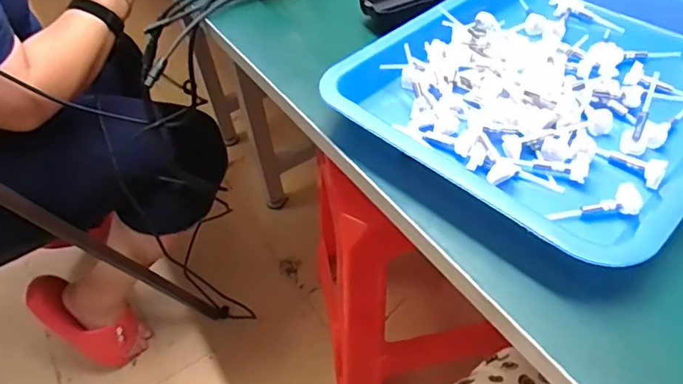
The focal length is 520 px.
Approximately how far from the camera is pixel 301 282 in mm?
1209

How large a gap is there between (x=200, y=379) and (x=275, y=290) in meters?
0.23

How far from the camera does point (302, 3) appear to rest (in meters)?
0.56

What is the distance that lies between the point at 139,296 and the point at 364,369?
58.5cm

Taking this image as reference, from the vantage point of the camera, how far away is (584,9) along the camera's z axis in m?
0.48

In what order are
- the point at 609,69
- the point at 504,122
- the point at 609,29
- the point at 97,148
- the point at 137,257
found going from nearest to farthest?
the point at 504,122 < the point at 609,69 < the point at 609,29 < the point at 97,148 < the point at 137,257

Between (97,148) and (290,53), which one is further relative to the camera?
(97,148)

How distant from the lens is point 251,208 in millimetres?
1378

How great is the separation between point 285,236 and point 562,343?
3.500 feet

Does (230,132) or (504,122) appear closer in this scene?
(504,122)

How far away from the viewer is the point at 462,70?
41.3cm

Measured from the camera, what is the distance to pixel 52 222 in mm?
881

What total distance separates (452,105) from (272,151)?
91.6 centimetres

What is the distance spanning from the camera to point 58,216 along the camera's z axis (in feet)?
2.90

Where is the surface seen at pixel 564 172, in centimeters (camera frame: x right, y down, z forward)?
(15.2, -1.3, 34.5)

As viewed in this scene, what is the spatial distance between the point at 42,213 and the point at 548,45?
0.80 metres

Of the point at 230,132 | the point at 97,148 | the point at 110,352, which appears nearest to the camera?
the point at 97,148

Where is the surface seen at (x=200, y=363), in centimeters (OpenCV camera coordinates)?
(-28.7, 34.9, 108.9)

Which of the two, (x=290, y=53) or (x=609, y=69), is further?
(x=290, y=53)

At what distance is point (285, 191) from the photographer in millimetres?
1356

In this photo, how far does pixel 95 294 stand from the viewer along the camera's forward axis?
103.1 cm

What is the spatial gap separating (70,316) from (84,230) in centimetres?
22.4

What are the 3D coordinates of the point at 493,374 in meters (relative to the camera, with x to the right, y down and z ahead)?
(0.156, 0.186, 0.530)
